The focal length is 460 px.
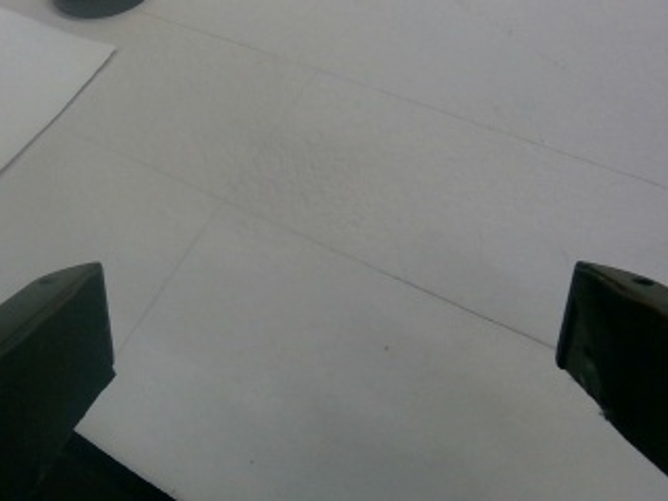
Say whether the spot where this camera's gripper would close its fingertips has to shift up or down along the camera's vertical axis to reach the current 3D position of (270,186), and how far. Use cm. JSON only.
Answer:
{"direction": "up", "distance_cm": 3.5}

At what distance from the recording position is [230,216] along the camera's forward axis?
19.8 cm

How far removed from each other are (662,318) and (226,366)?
0.135 m

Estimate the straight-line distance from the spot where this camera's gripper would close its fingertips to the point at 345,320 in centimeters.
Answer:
7.0

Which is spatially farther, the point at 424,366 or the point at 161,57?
the point at 161,57

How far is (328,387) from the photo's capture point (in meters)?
0.167

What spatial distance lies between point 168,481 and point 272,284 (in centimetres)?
8.0

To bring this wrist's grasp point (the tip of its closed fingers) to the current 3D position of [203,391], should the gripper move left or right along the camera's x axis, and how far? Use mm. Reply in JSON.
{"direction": "left", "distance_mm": 46}

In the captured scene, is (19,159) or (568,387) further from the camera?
(19,159)

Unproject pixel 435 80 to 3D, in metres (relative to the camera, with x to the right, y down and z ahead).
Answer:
(0.051, -0.087, 0.238)

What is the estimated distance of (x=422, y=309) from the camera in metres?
0.182

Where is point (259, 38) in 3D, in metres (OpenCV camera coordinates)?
(-0.042, -0.119, 0.250)

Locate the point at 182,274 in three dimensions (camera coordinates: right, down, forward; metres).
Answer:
(-0.063, 0.010, 0.185)

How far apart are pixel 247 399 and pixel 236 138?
0.123m

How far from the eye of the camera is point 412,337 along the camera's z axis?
6.96 inches

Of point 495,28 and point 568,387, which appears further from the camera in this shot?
point 495,28

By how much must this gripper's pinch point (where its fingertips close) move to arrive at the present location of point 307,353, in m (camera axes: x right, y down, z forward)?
(-0.008, 0.033, 0.059)

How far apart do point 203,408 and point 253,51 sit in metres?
0.187

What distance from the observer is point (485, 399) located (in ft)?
0.550

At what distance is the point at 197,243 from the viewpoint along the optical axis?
19.2cm

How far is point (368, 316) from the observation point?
180 mm

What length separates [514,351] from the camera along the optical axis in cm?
17.6

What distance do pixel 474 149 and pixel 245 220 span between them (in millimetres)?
112

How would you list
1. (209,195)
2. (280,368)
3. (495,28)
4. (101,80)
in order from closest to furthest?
1. (280,368)
2. (209,195)
3. (101,80)
4. (495,28)

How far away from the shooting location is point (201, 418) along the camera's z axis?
160 millimetres

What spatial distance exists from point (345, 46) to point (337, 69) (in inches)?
0.72

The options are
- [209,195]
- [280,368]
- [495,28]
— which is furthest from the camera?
[495,28]
